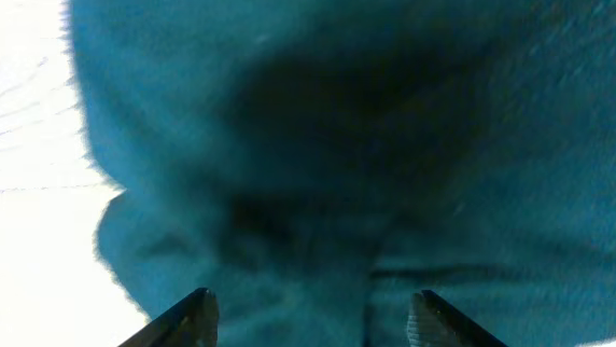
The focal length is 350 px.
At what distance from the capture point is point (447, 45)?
5.31 inches

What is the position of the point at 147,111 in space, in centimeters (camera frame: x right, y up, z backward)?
(-7.9, 3.0, -17.3)

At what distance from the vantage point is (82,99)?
0.179 meters

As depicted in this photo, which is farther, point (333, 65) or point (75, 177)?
point (75, 177)

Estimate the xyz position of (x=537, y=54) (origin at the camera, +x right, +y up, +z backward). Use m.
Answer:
(0.085, 0.044, -0.128)

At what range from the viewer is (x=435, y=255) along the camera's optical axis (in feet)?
0.509

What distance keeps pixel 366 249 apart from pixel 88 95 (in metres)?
0.158

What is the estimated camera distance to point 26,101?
189 millimetres

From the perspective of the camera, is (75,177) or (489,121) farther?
(75,177)

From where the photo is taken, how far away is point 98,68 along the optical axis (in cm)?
17.4

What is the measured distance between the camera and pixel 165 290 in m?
0.189

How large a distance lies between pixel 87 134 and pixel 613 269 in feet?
0.822

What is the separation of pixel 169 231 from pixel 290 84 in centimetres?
9.8

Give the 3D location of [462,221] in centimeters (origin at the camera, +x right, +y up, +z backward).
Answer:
(6.7, -2.1, -15.0)

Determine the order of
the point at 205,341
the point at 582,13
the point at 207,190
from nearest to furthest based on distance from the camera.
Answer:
the point at 205,341
the point at 582,13
the point at 207,190

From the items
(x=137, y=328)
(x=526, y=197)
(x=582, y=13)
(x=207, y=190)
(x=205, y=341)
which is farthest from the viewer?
(x=137, y=328)

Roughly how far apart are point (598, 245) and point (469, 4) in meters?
0.110

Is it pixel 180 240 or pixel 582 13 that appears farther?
pixel 180 240

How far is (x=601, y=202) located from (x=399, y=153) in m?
0.081

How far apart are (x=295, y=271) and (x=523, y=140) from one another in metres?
0.116

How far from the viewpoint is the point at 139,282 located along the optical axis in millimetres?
192

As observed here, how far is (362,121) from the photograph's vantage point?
0.152 meters

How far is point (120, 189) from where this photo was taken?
7.25 inches
